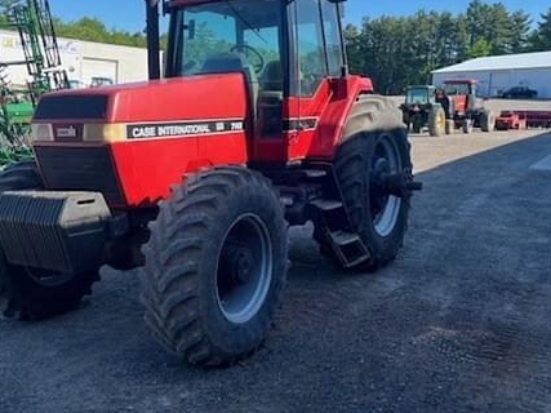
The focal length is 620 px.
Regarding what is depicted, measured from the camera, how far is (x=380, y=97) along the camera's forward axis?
6203 mm

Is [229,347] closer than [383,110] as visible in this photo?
Yes

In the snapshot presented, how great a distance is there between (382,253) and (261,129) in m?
1.75

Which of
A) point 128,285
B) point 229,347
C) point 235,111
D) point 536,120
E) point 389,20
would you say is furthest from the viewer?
point 389,20

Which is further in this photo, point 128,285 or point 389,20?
point 389,20

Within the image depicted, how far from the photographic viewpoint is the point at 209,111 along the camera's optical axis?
4238 mm

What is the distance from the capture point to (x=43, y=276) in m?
4.44

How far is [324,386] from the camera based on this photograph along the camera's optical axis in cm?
357

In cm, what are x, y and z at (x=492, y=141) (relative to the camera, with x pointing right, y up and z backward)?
(706, 215, -2092)

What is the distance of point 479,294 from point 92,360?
311 centimetres

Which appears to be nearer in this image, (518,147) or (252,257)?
(252,257)

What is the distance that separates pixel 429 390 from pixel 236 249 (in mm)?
1346

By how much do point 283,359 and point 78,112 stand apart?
1.96 m

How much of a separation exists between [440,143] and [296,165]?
51.0 feet

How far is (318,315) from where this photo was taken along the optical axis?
4.70 m

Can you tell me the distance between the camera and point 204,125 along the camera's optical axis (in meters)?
4.21

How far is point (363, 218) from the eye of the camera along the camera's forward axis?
5362 mm

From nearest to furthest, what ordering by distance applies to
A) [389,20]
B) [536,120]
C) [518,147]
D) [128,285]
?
[128,285] → [518,147] → [536,120] → [389,20]

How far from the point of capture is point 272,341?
4189 mm

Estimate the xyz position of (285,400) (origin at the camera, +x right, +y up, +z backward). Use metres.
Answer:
(0.05, -1.03, -3.40)

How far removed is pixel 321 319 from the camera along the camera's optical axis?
15.2 feet

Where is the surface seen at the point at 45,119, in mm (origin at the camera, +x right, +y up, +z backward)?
(-1450, 548, -3829)

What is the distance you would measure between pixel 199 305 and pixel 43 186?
1517 mm
